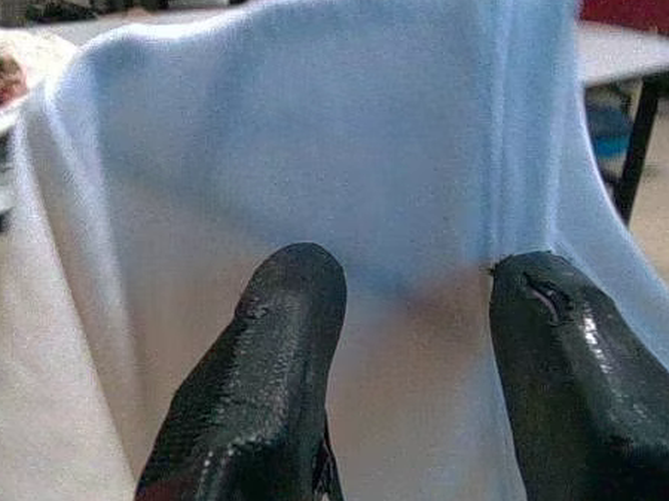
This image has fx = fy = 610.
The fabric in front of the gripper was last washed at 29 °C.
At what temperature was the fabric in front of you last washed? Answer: It was last washed at 29 °C.
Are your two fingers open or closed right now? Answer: Open, with a gap between them
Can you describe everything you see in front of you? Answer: A pale, bluish-white cloth fills most of the view, with soft folds running down its sides. Two black gripper fingers reach up from the bottom, and the right one has a torn-looking mark near its tip. Behind the cloth there is a blurry background with a light-coloured surface and a dark leg on the right.
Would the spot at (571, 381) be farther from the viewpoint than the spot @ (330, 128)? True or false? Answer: false
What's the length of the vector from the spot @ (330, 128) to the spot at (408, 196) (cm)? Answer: ~1.8 cm
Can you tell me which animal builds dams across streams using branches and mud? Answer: Beavers build dams across streams using branches and mud.
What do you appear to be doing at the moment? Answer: I seem to be handling a piece of fabric.
